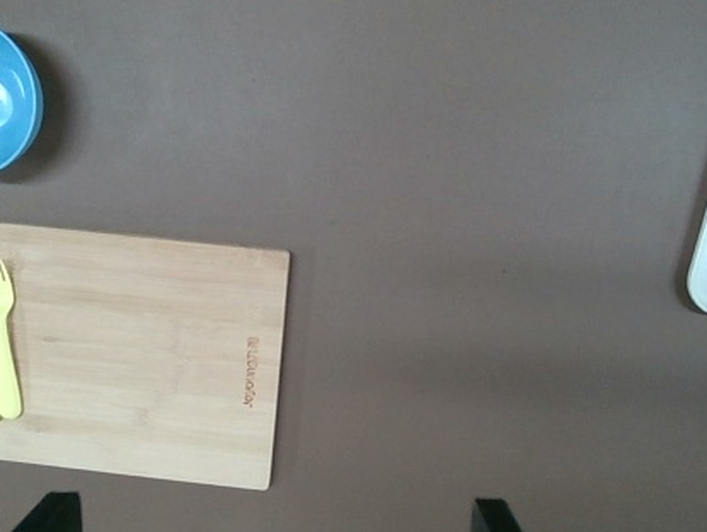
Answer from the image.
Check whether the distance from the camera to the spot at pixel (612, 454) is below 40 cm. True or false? False
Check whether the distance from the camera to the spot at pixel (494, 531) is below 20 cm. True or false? True
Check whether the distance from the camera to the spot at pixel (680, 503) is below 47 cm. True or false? False
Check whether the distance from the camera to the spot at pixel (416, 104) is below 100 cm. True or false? True
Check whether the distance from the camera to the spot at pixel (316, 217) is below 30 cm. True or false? False
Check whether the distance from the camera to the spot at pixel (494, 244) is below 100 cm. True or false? True
